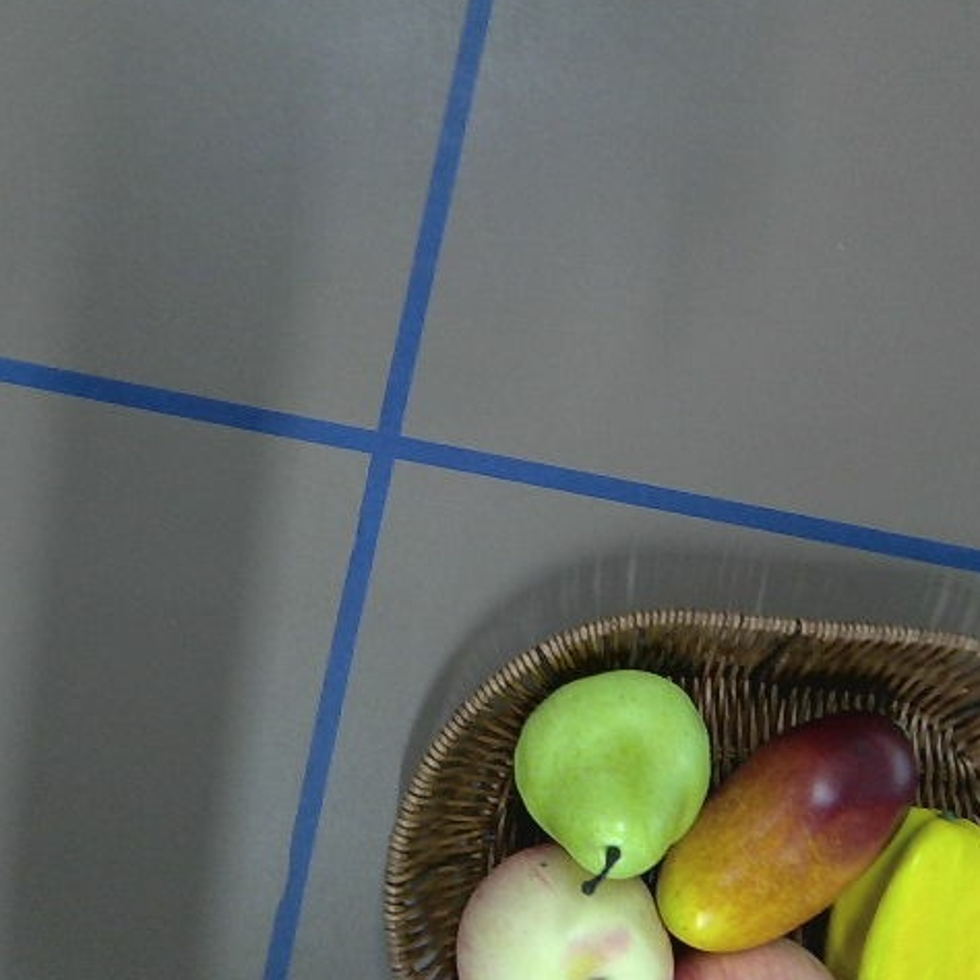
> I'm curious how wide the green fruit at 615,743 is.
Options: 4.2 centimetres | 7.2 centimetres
7.2 centimetres
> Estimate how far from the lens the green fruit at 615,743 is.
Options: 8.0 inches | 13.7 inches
13.7 inches
